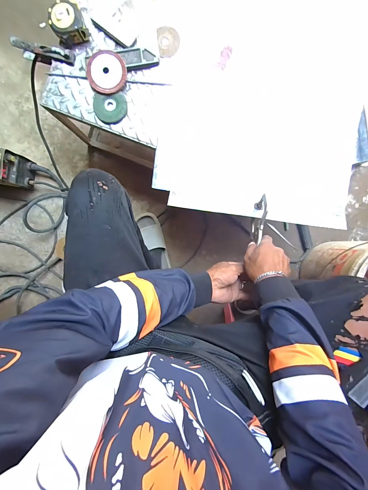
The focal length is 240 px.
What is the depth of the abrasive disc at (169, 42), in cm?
58.7
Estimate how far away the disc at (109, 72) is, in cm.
58.5
